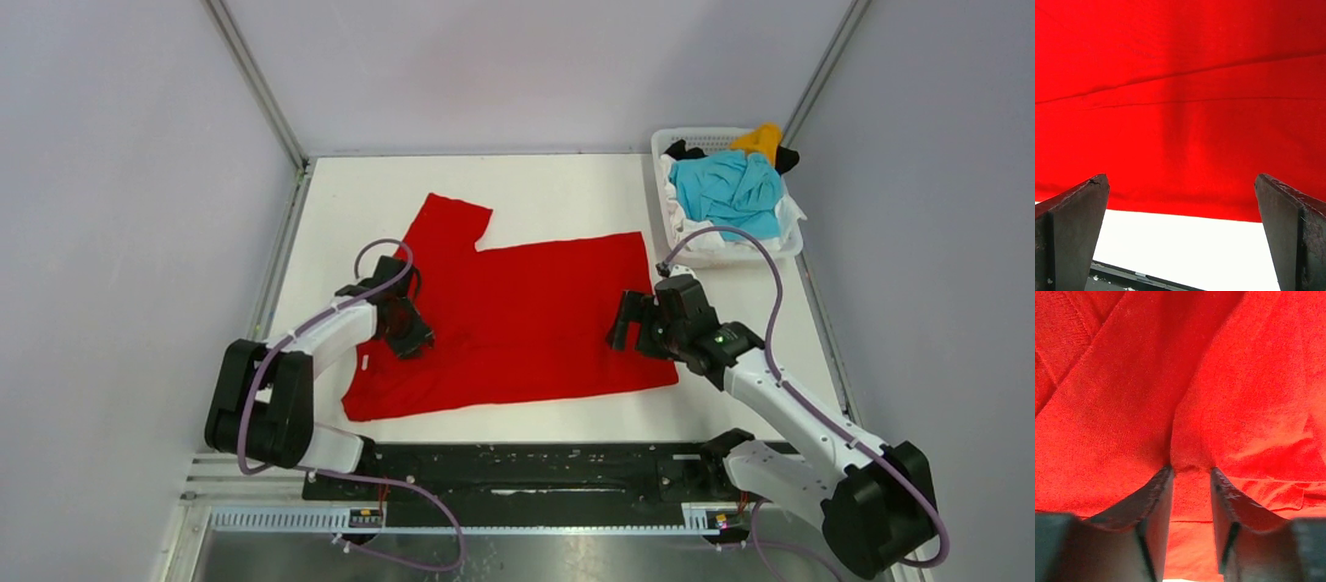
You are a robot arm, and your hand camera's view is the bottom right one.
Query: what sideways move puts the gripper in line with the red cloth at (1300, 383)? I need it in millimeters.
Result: Right: 56 mm
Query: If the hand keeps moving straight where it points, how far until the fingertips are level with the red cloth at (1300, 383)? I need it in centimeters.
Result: 2.5 cm
